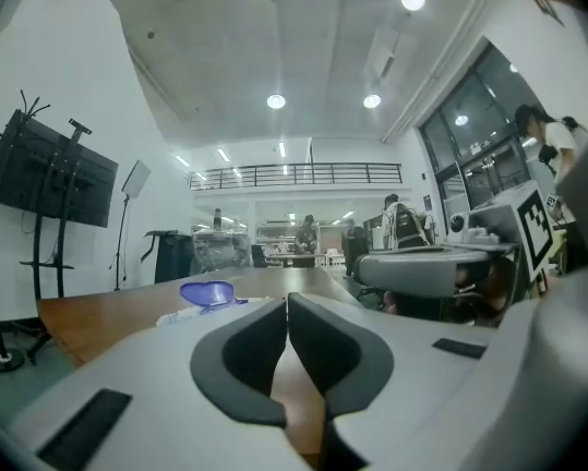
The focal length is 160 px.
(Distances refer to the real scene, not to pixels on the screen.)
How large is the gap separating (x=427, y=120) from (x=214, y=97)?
6883 mm

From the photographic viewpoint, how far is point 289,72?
10.548 feet

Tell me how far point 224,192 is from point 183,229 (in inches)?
85.42

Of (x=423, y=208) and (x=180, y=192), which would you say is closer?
(x=180, y=192)

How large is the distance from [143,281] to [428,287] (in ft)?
8.250

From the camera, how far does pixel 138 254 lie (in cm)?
163.7

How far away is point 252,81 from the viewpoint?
3.360 metres

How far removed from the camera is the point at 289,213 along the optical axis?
5.893m

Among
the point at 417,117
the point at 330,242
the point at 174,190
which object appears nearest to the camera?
the point at 174,190

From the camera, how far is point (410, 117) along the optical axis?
3.860 metres

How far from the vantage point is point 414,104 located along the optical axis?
3.345 metres

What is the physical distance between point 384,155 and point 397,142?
0.782 metres

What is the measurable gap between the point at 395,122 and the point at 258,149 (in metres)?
5.187

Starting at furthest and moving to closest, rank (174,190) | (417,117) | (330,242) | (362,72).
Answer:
(330,242)
(417,117)
(362,72)
(174,190)

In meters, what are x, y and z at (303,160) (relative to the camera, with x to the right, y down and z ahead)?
(0.441, -3.163, 6.545)

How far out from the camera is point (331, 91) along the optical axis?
3.786 metres

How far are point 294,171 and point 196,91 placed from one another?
4.116 m

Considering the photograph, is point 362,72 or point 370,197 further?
point 370,197

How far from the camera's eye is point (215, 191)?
182.06 inches

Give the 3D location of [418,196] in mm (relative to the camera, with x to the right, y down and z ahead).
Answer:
(4179, -1196, 4725)

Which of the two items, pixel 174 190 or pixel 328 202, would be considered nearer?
pixel 174 190

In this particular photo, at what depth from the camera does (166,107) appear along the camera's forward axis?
3.556 meters

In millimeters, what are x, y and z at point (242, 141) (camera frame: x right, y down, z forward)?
(-1944, -3579, 5478)
